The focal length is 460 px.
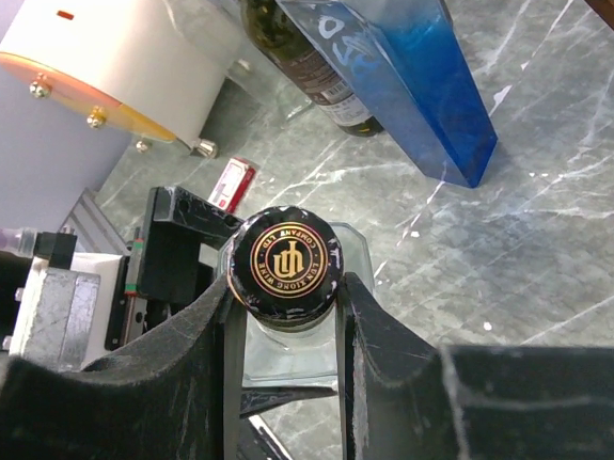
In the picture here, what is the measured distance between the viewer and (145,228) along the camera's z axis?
24.8 cm

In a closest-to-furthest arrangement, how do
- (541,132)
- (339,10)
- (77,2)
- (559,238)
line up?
(339,10), (559,238), (541,132), (77,2)

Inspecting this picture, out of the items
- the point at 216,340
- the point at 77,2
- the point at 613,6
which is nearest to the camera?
the point at 216,340

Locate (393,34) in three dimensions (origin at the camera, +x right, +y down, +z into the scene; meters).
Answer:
(0.050, -0.114, 0.266)

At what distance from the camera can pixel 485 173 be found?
0.45m

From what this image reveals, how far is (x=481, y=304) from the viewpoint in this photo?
16.33 inches

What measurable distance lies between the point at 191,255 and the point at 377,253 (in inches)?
9.98

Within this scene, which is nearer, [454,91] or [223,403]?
[223,403]

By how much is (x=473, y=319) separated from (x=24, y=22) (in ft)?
1.79

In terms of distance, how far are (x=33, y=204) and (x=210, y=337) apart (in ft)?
2.54

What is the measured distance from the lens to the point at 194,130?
23.46 inches

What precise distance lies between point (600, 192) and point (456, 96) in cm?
16.2

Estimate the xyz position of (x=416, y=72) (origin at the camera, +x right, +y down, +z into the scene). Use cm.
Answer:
(7.1, -10.2, 29.5)

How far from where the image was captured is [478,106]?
1.234ft

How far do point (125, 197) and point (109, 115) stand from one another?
0.666 feet

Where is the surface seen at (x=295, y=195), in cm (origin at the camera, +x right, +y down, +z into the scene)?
(-1.4, -4.1, 56.1)

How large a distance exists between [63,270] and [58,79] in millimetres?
367

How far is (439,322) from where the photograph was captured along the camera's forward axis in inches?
16.91

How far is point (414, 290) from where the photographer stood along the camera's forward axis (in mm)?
451

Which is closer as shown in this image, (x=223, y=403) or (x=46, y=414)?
(x=46, y=414)

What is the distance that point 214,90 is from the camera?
60.3 centimetres

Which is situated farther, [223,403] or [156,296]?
[156,296]

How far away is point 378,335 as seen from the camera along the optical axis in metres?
0.09
